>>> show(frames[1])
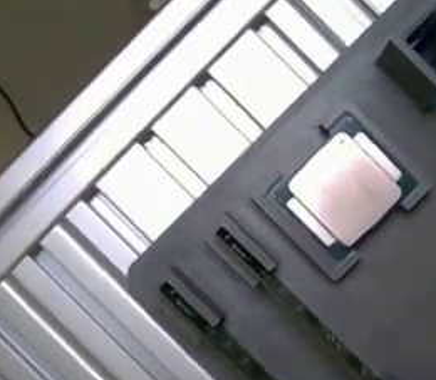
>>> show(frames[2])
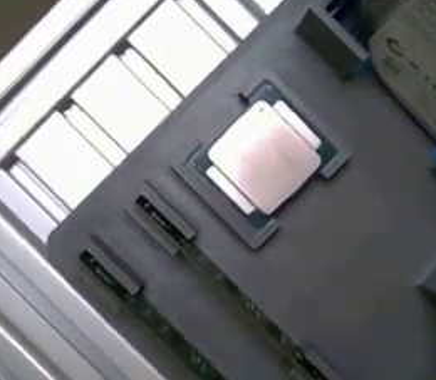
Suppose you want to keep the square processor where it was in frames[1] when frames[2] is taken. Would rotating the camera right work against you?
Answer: yes
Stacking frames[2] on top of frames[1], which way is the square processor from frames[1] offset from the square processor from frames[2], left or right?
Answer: right
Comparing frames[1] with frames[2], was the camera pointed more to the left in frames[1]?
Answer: yes
